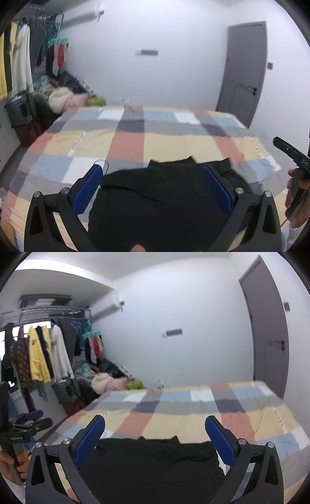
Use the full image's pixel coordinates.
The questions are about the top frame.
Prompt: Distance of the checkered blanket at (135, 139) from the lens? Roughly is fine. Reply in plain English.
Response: Roughly 0.7 m.

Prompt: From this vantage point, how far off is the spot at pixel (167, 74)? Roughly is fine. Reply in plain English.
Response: Estimated at 1.7 m.

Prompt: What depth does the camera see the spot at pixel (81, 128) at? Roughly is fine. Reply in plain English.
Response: Close to 0.7 m.

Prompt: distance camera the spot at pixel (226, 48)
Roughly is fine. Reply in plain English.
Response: 1.4 m.

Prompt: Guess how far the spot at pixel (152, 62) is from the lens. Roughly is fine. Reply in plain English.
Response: Roughly 1.6 m from the viewpoint.

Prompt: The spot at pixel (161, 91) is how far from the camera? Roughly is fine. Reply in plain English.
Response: It's 1.9 m away.

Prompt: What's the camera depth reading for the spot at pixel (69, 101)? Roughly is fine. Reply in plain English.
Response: Depth: 1.4 m.

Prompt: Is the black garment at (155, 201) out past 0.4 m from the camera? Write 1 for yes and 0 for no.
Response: 0

